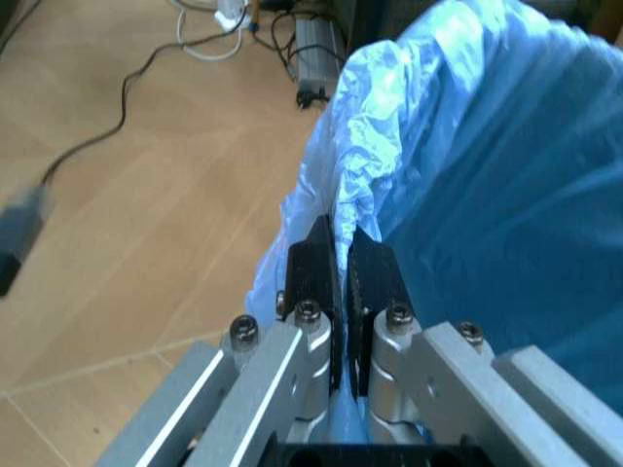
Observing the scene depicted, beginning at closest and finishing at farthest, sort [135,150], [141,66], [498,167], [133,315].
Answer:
[498,167], [133,315], [135,150], [141,66]

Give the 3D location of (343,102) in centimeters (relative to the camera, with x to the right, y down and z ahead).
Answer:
(1.2, -3.6, 11.4)

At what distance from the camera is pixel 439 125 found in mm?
140

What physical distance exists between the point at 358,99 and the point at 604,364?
7.72 inches

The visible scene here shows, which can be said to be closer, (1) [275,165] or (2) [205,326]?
(2) [205,326]

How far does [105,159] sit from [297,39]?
55.2 cm

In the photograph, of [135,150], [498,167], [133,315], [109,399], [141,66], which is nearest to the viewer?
[498,167]

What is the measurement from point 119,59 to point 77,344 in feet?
2.079

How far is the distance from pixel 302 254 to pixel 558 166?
0.504ft

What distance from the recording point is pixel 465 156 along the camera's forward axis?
16.9cm

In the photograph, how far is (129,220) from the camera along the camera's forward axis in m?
0.591

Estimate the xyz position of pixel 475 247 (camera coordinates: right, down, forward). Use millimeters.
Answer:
(108, 6, 206)

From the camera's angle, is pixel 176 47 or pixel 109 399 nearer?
pixel 109 399

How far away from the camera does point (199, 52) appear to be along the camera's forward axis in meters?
0.898

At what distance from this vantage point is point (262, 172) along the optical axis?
0.680 m

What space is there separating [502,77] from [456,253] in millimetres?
93

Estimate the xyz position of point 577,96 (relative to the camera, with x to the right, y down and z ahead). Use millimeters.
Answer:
(127, -50, 149)

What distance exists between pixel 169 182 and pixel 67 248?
7.72 inches

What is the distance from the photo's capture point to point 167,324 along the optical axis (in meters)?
0.498

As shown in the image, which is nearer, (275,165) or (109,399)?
(109,399)

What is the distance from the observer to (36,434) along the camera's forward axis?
411 mm

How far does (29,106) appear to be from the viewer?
0.722m

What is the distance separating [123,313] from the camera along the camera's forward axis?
19.69 inches
